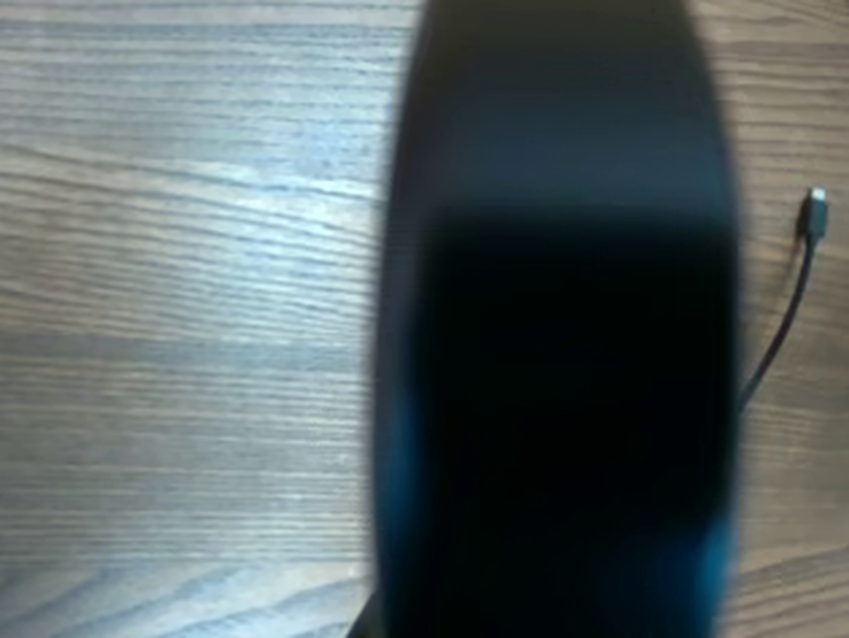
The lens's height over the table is 37.5 cm.
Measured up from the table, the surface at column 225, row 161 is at 0.0 cm.
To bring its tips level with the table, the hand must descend 28.6 cm.
